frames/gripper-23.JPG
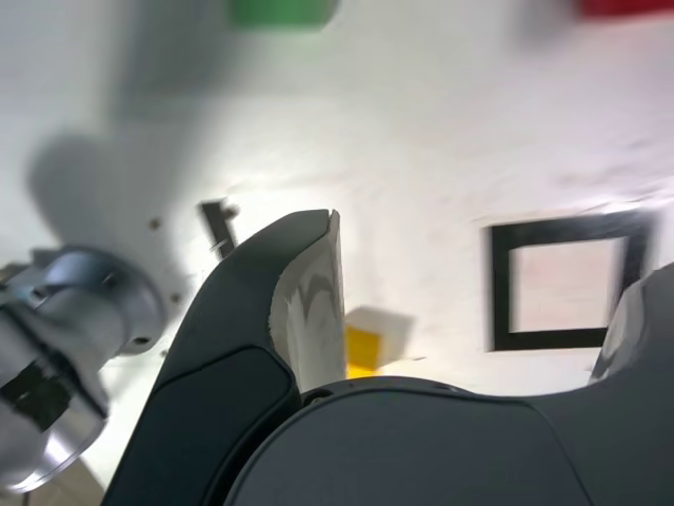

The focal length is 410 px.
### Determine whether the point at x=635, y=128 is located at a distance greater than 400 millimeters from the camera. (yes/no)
No

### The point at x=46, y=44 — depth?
About 250 millimeters

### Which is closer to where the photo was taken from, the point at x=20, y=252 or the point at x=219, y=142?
The point at x=219, y=142

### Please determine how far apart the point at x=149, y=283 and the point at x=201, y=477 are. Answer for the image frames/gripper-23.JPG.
About 308 millimeters

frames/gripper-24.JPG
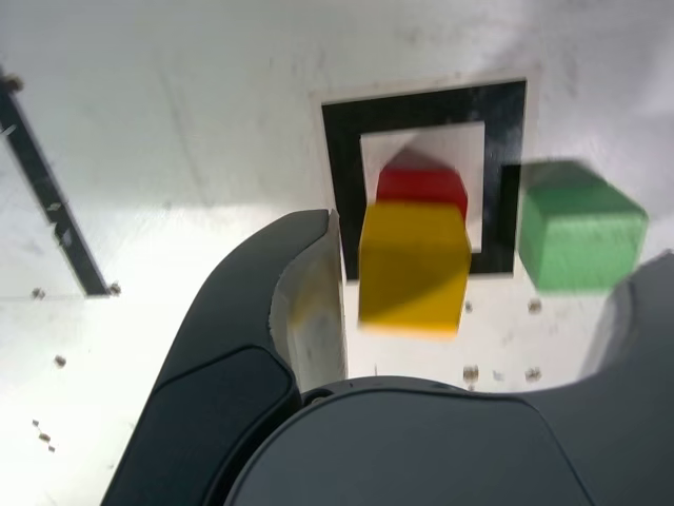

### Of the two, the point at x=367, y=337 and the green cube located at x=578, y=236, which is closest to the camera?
The green cube located at x=578, y=236

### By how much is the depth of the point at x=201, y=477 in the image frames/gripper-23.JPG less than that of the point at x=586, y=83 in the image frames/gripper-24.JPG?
130 millimeters

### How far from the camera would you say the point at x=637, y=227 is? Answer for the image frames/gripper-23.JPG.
About 246 millimeters

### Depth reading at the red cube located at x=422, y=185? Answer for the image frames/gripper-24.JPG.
About 191 millimeters

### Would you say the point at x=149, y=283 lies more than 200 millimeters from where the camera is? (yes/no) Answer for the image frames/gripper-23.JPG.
Yes

